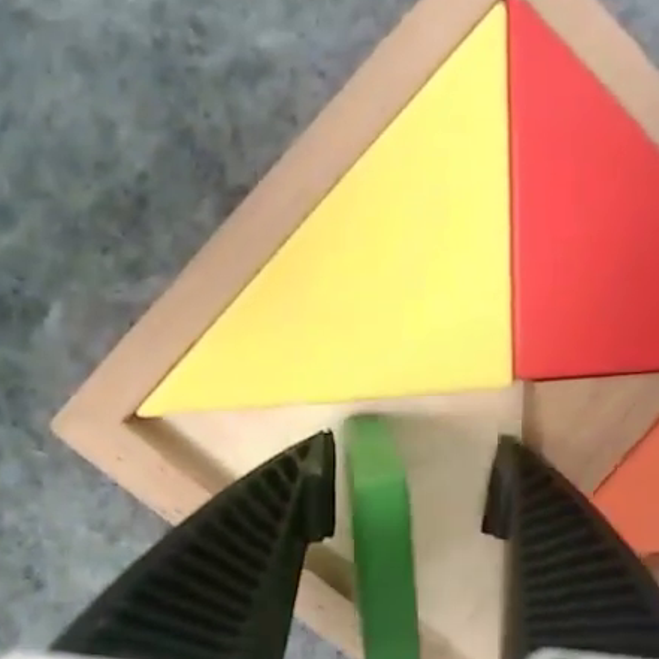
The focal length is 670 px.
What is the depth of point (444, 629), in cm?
14.1
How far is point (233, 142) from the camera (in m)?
0.123
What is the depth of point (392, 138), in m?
0.118
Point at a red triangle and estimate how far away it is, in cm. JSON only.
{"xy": [635, 280], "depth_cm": 12.6}
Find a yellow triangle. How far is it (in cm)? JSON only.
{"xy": [383, 302], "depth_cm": 12.2}
